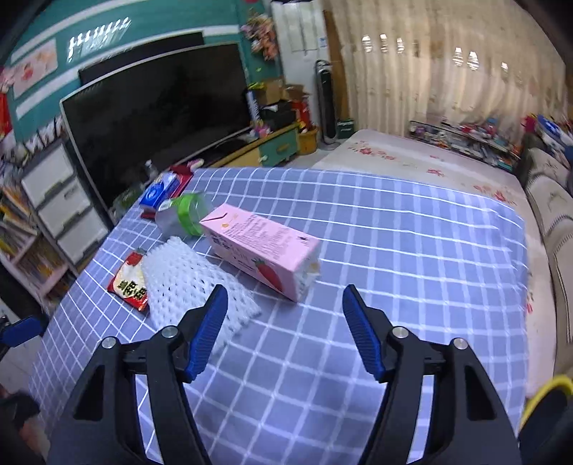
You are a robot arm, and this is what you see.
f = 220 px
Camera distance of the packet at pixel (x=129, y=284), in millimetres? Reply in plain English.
From the viewpoint of this photo, the packet at pixel (x=129, y=284) is 210 millimetres away.

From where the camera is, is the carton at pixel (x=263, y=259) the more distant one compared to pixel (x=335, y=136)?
No

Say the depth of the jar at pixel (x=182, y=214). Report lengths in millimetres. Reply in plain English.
The jar at pixel (x=182, y=214) has a depth from the camera of 251 millimetres.

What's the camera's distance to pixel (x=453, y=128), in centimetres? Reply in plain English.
From where the picture was taken, pixel (x=453, y=128) is about 154.2 centimetres away.

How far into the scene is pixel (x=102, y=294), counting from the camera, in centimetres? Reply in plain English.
The camera is separated from pixel (x=102, y=294) by 22.0 centimetres.

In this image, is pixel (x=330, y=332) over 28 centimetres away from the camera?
No

